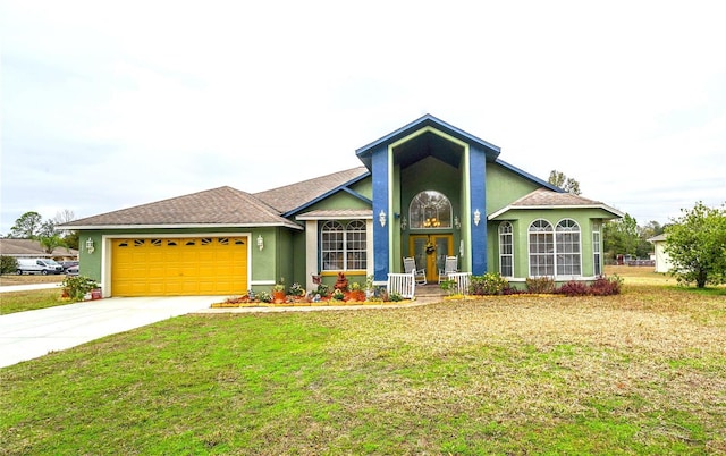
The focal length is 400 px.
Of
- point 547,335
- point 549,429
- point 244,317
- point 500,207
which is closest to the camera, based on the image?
point 549,429

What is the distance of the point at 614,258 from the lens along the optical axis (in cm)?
4775

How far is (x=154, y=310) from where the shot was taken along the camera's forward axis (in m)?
11.3

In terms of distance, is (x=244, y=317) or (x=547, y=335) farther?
(x=244, y=317)

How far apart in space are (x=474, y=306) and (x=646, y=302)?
515cm

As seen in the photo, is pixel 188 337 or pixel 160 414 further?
pixel 188 337

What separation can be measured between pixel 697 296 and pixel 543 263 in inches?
187

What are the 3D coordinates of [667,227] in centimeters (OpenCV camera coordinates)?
(1238, -2, 1609)

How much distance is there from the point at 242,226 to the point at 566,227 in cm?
1124

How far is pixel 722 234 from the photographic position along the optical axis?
13922mm

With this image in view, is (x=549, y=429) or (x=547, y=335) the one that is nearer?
(x=549, y=429)

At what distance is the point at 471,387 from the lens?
15.2 ft

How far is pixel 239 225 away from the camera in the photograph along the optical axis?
44.9 ft

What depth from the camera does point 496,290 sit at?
1319cm

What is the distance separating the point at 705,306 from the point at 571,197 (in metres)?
4.95

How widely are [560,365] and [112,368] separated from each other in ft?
20.4

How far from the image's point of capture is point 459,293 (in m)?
13.4

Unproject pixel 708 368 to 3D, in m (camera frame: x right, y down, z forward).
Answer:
(4.51, 1.83, 5.17)

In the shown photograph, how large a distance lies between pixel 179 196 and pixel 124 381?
12525mm

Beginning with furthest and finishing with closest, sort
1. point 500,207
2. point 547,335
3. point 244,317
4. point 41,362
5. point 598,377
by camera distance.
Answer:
point 500,207
point 244,317
point 547,335
point 41,362
point 598,377

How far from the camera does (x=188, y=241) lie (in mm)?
14430

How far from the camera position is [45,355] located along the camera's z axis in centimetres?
632

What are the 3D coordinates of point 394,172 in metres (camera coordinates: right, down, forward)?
(1.23, -2.17, 15.64)
